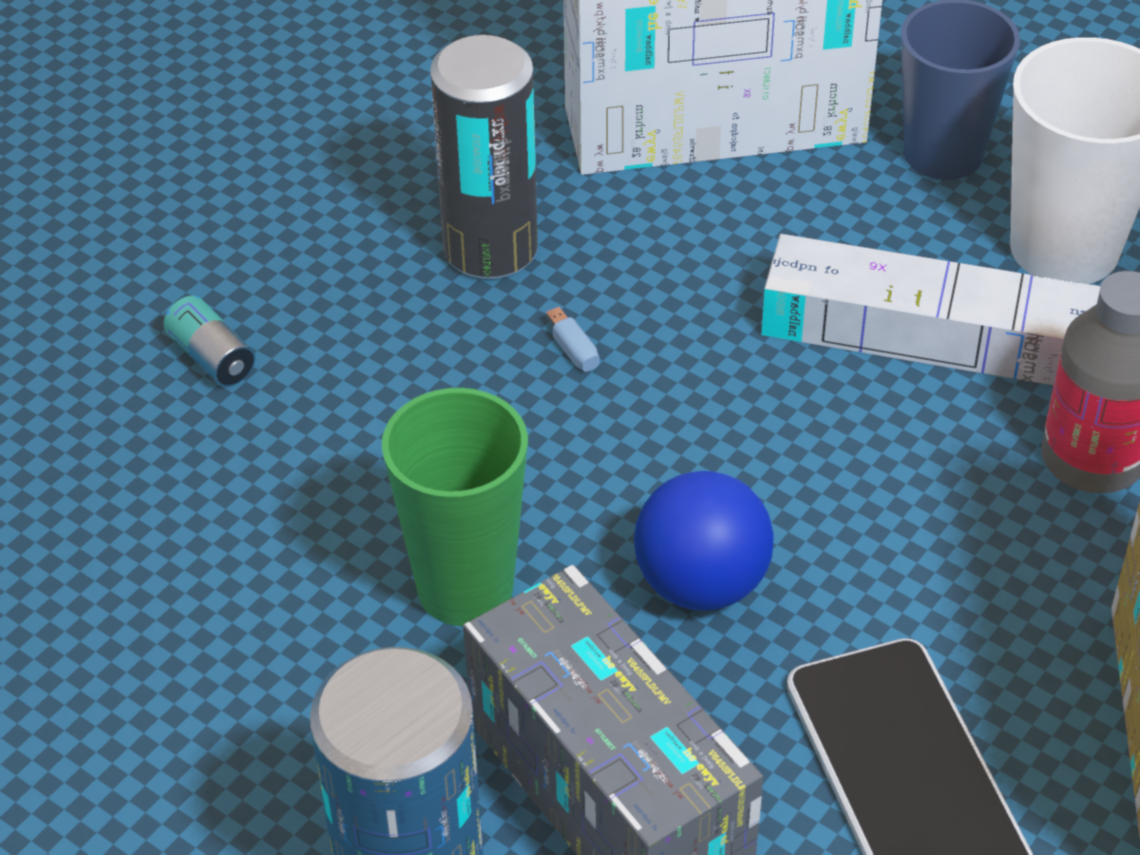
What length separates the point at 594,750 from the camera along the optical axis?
96.9cm

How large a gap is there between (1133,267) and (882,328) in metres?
0.16

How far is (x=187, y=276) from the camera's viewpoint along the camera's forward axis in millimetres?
1277

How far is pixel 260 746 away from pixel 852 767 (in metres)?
0.27

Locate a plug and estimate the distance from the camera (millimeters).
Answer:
[573,340], 1223 millimeters

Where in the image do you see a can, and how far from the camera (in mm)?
[397,756], 914 mm

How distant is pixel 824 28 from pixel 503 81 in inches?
8.15

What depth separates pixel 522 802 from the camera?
1.04 meters

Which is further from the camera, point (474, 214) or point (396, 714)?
point (474, 214)

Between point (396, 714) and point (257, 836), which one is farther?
point (257, 836)

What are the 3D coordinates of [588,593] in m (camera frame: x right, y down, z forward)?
(0.008, 0.074, 1.026)

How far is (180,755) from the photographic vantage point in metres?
1.06

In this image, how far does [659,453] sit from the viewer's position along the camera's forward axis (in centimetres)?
118.5

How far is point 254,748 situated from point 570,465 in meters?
0.23

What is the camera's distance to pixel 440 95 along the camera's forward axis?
1.19 metres

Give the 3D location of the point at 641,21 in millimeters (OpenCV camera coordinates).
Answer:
(39, -222, 1255)

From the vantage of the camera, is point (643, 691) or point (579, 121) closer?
point (643, 691)

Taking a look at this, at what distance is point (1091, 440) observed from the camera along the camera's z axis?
113.6 cm

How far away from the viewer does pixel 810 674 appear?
3.539ft
